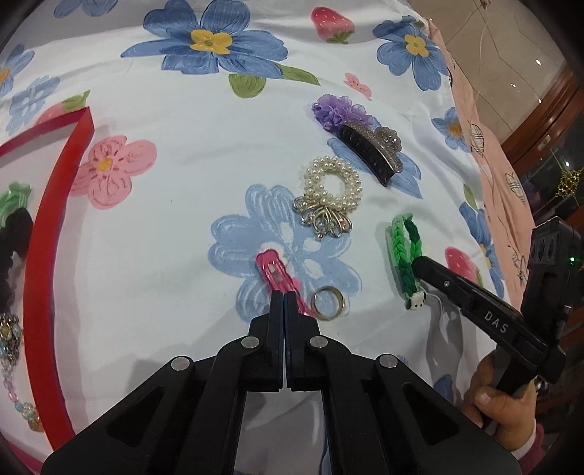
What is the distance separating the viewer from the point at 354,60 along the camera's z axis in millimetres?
382

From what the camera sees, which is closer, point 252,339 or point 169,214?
point 252,339

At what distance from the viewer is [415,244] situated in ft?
0.629

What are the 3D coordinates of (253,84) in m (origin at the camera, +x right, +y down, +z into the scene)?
(-0.036, -0.196, 0.234)

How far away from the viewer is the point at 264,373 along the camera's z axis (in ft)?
0.225

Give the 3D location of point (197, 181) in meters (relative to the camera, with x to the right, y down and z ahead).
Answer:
(-0.062, -0.044, 0.155)

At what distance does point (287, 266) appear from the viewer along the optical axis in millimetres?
151

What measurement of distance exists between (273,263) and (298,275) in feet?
0.066

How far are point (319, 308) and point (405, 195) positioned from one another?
0.606 feet

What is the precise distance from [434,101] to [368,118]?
37.4cm

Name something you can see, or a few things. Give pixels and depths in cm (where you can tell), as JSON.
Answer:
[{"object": "small white charm", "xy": [416, 302], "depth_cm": 16.4}, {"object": "pink hair clip", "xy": [271, 269], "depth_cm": 14.2}, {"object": "gold ring", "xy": [327, 303]}, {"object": "green band", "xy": [400, 245]}, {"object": "red box", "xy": [47, 227]}, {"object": "pearl bracelet", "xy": [330, 183]}]

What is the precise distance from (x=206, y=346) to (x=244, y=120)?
203mm

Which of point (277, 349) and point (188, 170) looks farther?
point (188, 170)

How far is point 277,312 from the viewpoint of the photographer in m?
0.097

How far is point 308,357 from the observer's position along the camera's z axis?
0.246ft

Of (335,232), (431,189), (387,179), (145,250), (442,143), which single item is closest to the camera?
(145,250)

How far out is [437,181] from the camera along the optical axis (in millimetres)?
332

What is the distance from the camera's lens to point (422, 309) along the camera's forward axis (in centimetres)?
16.3
